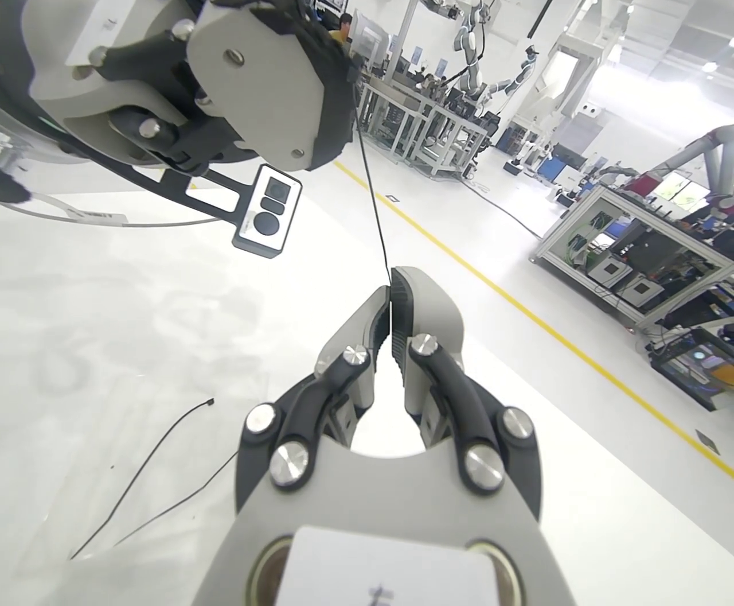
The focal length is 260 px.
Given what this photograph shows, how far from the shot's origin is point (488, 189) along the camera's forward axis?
4.503m

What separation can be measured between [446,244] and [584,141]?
464.7 cm

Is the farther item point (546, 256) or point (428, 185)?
point (428, 185)

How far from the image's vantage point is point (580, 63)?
4419 millimetres

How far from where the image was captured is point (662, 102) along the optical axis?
13.543 feet

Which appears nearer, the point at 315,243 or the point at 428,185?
the point at 315,243

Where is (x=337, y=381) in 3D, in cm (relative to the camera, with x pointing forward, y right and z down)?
(7.8, -1.6, 3.0)

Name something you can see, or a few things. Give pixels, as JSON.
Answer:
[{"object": "spare zip tie", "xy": [125, 493]}]

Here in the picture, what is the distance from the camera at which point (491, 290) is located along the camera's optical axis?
6.835ft

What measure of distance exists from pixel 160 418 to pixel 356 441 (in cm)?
16.1

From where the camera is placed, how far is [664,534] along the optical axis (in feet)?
0.990

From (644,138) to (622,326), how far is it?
12.469 feet

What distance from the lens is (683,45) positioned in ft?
12.892

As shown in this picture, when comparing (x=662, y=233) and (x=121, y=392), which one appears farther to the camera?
(x=662, y=233)

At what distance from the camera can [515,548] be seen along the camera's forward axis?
0.152 ft

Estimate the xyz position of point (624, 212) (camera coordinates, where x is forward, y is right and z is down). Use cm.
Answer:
(241.6, 223.1, -67.4)

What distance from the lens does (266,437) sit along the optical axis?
6.5cm

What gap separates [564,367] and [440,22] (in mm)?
4883
